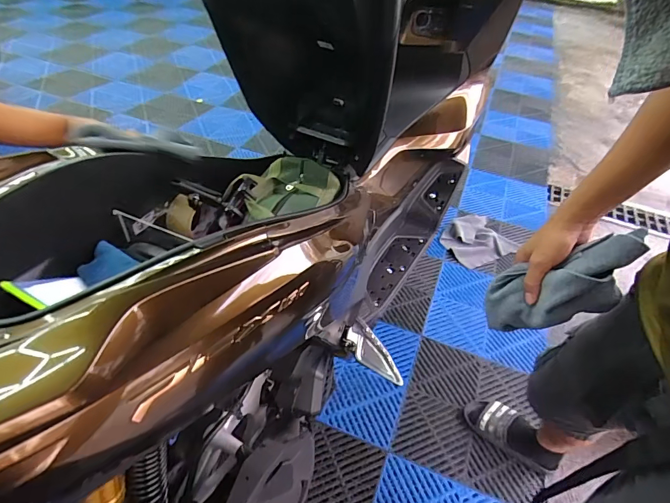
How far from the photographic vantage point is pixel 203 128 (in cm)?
234.7

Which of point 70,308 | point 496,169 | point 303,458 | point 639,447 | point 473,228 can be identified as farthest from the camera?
point 496,169

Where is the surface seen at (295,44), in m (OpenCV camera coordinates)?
(-0.073, -0.385, 0.743)

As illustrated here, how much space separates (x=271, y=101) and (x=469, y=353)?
39.23 inches

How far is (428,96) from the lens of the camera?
3.564 ft

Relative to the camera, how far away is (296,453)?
2.349 feet

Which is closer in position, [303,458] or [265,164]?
[303,458]

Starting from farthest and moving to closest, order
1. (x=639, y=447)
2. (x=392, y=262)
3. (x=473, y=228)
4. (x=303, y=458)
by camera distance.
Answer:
(x=473, y=228), (x=392, y=262), (x=303, y=458), (x=639, y=447)

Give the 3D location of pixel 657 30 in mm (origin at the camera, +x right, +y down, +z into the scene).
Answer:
(159, -109, 197)

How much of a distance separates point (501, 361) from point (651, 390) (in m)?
0.906

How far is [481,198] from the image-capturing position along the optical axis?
2037mm

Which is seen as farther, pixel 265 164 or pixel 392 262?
pixel 392 262

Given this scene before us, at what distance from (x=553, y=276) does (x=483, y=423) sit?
0.769m

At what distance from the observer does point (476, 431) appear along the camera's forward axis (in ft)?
3.717

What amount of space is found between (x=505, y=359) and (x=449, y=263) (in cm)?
47.5

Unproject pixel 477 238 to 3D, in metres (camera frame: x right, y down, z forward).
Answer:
(0.630, -0.057, 1.765)

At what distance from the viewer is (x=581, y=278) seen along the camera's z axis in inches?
19.05

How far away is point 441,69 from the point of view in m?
1.061

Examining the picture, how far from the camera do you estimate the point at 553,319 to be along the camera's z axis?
51.1 centimetres

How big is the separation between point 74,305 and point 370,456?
93.6 centimetres

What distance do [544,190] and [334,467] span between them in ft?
6.066

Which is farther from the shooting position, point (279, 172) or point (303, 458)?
point (279, 172)

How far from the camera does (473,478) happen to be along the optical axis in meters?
1.039
